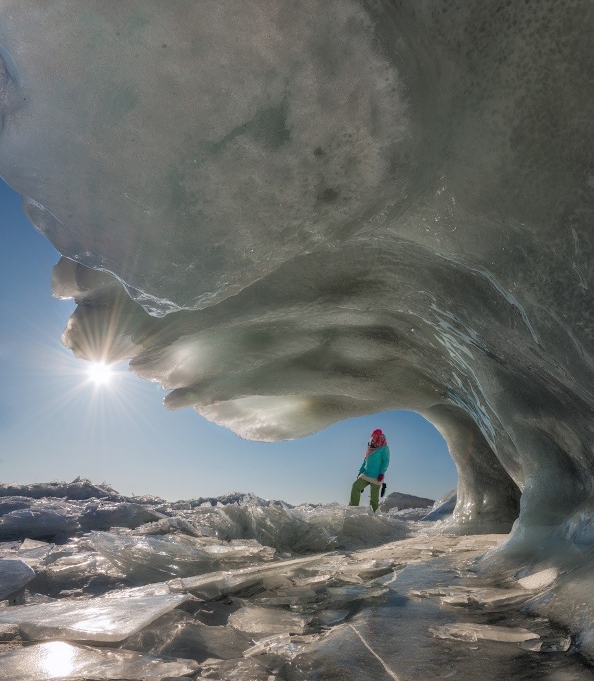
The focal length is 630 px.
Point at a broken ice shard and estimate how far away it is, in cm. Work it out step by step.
Pixel: (484, 632)
Endpoints: (429, 630), (539, 637)
Apparent span = sqrt((539 - 429)^2 + (637 - 630)^2) = 110 px
Physical span: about 59.0 cm
Distance from the camera = focal length * physical span / apparent span = 630 * 59.0 / 110 = 337.9 cm
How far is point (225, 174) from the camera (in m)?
4.267
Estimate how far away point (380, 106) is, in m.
4.134
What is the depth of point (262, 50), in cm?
391.9
